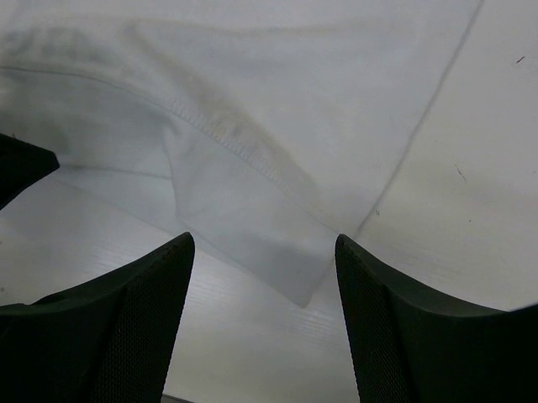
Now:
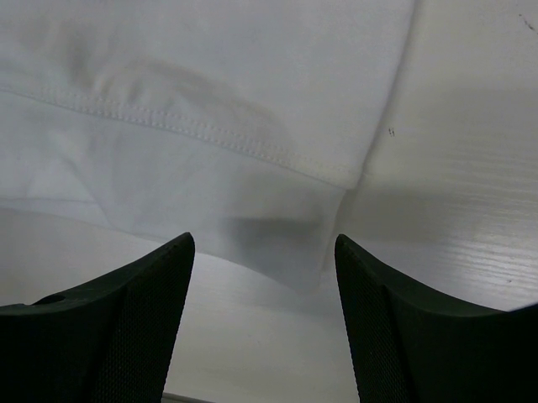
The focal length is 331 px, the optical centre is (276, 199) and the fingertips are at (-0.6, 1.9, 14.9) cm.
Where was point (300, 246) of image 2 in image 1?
[303, 271]
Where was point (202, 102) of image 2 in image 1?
[275, 154]
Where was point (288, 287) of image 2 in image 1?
[287, 301]
